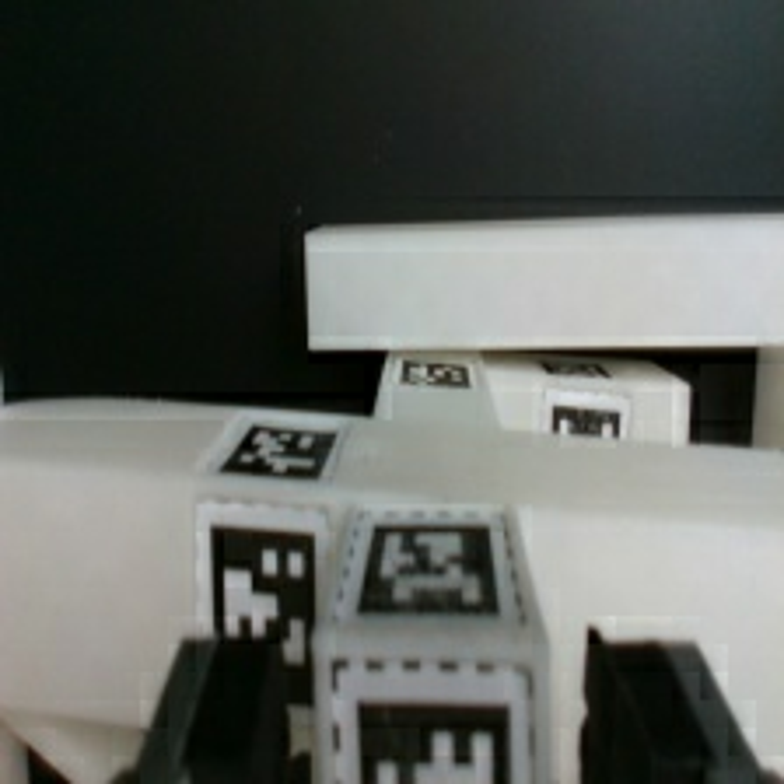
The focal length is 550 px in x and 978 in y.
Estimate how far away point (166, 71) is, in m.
0.19
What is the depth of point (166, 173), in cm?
19.1
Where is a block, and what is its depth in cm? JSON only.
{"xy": [432, 656], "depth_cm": 6.6}
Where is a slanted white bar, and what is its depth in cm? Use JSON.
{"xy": [680, 278], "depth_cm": 15.7}
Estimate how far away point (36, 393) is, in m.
0.20
